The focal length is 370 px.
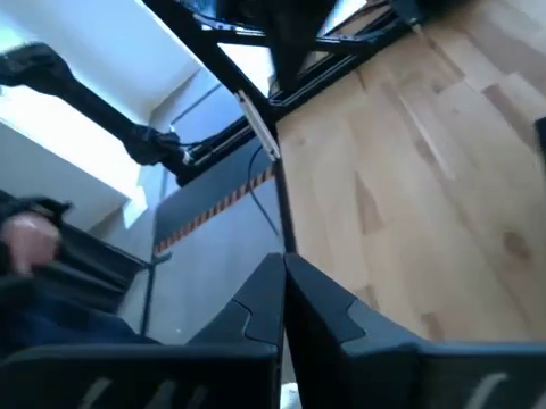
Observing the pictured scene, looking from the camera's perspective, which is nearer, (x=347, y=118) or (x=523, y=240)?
(x=523, y=240)

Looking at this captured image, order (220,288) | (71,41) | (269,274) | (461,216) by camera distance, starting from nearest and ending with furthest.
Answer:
(269,274)
(461,216)
(220,288)
(71,41)

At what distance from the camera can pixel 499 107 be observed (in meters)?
0.486

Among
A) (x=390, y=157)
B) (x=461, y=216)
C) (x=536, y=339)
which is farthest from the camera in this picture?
(x=390, y=157)

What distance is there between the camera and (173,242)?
233.4cm

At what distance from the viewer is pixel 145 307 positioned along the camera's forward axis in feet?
7.062

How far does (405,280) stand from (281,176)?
31.4 centimetres

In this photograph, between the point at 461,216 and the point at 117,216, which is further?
the point at 117,216

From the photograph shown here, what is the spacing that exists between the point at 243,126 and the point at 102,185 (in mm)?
2485

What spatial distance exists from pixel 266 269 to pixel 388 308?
0.382 metres

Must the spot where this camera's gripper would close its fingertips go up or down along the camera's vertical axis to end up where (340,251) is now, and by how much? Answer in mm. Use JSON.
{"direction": "down", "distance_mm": 46}

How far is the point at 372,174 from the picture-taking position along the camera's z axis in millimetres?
554

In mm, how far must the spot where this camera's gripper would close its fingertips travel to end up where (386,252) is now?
392

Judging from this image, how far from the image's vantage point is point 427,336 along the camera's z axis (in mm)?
394

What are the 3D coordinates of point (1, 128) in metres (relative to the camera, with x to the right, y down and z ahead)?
(-1.890, -0.528, 2.453)

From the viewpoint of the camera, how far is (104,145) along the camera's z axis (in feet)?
10.120

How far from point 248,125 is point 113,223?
2.627 meters

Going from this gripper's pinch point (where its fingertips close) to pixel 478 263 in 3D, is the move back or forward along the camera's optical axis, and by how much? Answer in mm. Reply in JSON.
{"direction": "forward", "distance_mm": 294}

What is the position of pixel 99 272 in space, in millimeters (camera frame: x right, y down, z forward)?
(-1101, 430, 2280)

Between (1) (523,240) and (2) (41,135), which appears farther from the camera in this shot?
(2) (41,135)

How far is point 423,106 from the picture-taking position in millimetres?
564

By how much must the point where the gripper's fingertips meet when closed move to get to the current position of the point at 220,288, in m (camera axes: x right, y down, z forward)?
(-0.270, 0.400, 1.737)

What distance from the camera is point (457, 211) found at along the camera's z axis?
1.466 feet

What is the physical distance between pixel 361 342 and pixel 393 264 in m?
0.425

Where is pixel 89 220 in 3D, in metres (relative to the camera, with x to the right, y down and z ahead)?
(-1.597, 0.144, 3.120)

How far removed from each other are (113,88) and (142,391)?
387.6cm

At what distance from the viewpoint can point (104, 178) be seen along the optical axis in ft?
9.611
